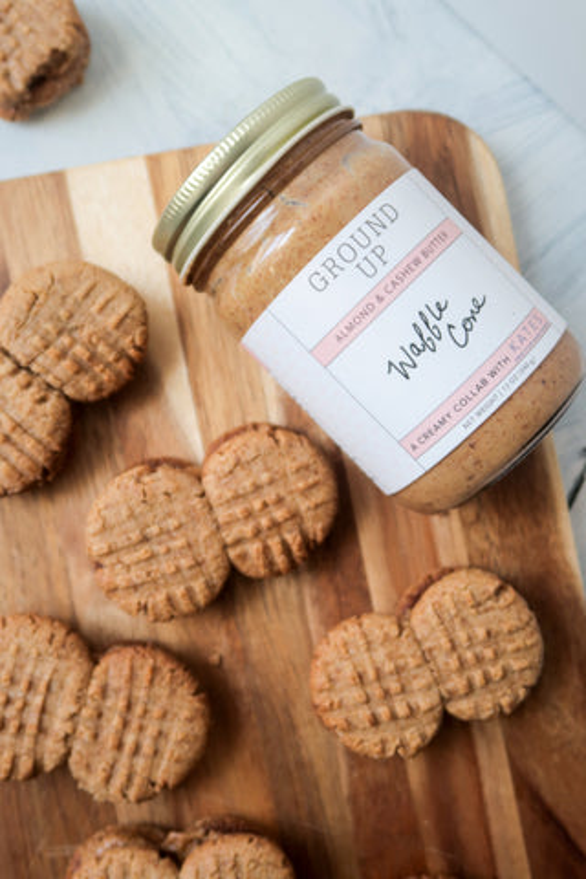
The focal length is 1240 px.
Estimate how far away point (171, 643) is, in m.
0.437
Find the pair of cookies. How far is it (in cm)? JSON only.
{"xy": [211, 520], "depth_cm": 42.5}
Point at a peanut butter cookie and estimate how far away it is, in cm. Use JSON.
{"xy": [427, 663], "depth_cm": 42.3}
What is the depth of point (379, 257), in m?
0.368
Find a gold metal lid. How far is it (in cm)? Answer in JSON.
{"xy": [238, 167], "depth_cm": 36.3}
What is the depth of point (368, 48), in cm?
46.1
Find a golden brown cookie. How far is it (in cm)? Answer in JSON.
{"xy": [156, 541], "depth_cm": 42.3}
